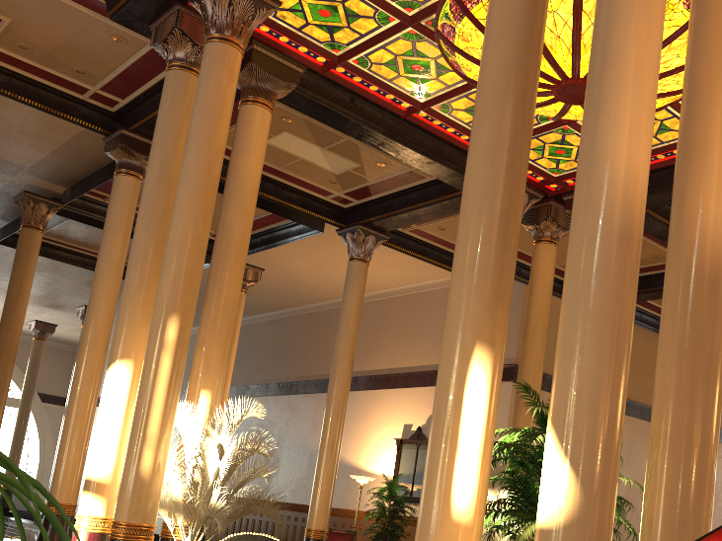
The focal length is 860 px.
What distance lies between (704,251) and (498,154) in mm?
1233

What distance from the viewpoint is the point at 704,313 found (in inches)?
171

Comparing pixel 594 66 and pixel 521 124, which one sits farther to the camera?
pixel 521 124

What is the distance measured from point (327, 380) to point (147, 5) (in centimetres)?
1254

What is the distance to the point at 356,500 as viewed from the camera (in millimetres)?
18383

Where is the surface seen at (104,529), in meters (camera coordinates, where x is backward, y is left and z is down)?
(-7.90, 2.31, 2.37)

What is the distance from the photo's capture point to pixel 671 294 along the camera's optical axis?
14.7ft

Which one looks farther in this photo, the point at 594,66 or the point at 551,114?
the point at 551,114

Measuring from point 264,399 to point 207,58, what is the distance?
50.0ft

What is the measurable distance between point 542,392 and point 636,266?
12.6m

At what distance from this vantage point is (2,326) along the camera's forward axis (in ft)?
49.4

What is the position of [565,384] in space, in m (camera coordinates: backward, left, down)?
(-3.80, -0.93, 0.51)

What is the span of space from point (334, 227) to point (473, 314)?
1168 centimetres

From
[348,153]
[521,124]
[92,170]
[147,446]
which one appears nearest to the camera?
[521,124]

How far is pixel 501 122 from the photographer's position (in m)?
4.81

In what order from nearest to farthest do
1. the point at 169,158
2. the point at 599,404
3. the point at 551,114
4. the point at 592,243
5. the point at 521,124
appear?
the point at 599,404 → the point at 592,243 → the point at 521,124 → the point at 169,158 → the point at 551,114

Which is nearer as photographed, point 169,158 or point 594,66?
point 594,66

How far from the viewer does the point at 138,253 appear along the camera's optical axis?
8604 millimetres

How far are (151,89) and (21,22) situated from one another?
1.62 meters

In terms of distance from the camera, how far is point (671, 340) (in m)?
4.38

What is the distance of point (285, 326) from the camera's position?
22872 millimetres

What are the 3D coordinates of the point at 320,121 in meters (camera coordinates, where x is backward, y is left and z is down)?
(-11.04, 0.50, -1.80)

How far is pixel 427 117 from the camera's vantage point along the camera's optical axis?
11.1 metres
